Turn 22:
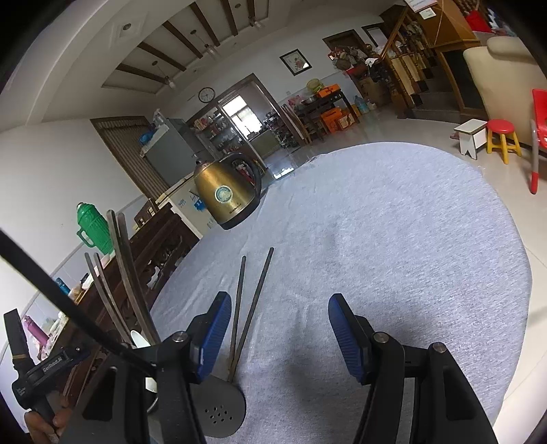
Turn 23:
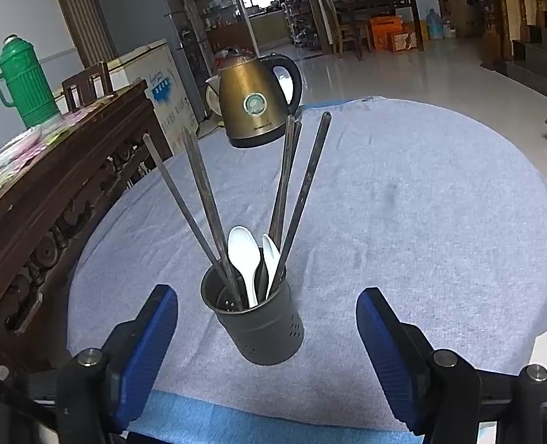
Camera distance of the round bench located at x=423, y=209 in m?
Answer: 0.449
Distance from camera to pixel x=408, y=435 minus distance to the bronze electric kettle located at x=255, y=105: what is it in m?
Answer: -0.489
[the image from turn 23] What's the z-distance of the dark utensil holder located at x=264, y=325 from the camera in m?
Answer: 0.284
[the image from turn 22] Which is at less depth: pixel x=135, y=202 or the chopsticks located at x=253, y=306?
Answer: chopsticks located at x=253, y=306
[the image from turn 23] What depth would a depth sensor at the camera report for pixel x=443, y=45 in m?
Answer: 3.459
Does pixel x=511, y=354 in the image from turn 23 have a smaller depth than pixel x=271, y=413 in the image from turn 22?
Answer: no
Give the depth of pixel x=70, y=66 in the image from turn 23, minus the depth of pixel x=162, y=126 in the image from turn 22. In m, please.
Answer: -0.347
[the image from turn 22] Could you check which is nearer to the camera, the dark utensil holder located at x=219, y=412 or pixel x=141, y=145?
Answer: dark utensil holder located at x=219, y=412
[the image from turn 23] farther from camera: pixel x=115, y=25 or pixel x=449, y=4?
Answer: pixel x=449, y=4
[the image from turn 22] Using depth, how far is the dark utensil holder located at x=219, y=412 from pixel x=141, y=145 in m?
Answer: 3.565
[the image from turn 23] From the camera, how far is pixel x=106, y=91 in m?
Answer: 1.289
